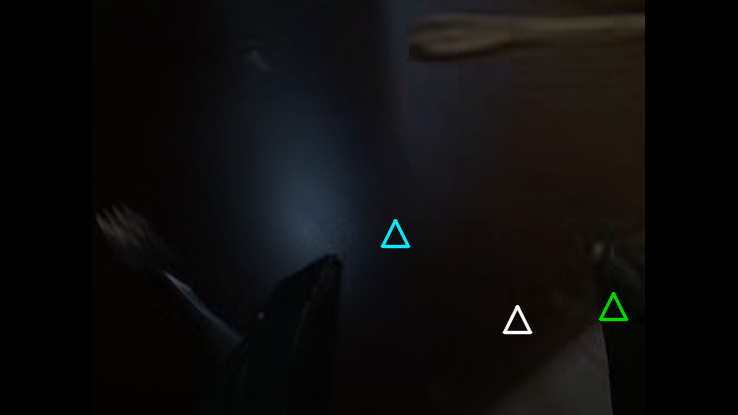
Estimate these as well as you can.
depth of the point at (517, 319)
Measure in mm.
Looks like 288 mm.
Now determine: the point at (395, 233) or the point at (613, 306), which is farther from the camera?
The point at (395, 233) is deeper.
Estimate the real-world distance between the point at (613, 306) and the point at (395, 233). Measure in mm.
Just about 245 mm.
